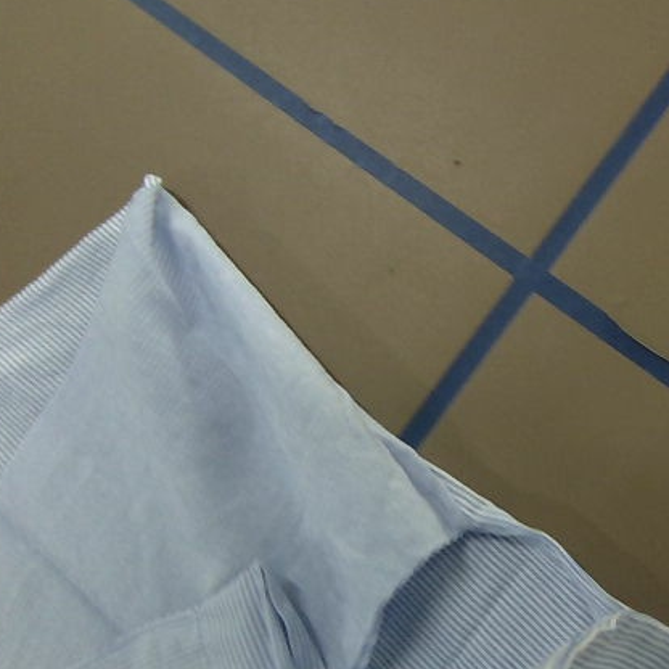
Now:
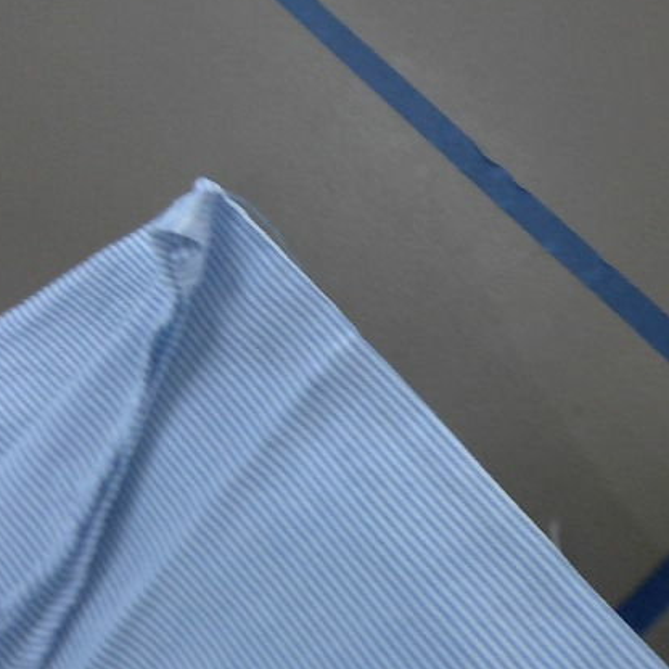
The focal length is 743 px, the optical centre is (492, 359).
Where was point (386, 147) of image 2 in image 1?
[244, 113]
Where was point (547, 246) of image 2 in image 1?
[359, 164]
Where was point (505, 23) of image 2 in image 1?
[316, 12]
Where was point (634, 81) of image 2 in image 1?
[406, 39]
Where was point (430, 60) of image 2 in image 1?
[267, 46]
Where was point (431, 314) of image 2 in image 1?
[286, 223]
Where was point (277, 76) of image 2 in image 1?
[164, 75]
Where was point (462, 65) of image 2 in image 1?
[289, 46]
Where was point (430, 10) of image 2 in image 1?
[264, 11]
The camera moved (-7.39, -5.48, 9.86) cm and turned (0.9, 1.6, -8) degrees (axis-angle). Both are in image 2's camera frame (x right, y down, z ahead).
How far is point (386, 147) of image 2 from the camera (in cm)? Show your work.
Same point in image 1: (244, 113)
Lens distortion: small
With the camera's turn undone = (244, 113) rotated by (-0.9, -1.6, 8) degrees = (258, 90)
Disparity in x = 258 - 386 = -128 px
Pixels from centre = 258 - 492 = -234 px
Depth = (focal length * move right - pixels from centre * move ahead) / disparity = (743 * (-7.39) - (-234) * 9.86) / (-128) = (-5490.77 - (-2307.24)) / (-128) = -3183.53 / (-128) = 24.9 cm
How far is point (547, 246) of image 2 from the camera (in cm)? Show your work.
Same point in image 1: (359, 164)
Lens distortion: small
With the camera's turn undone = (359, 164) rotated by (-0.9, -1.6, 8) degrees = (366, 157)
Disparity in x = 366 - 547 = -181 px
Pixels from centre = 366 - 492 = -126 px
Depth = (focal length * move right - pixels from centre * move ahead) / disparity = (743 * (-7.39) - (-126) * 9.86) / (-181) = (-5490.77 - (-1242.36)) / (-181) = -4248.41 / (-181) = 23.5 cm
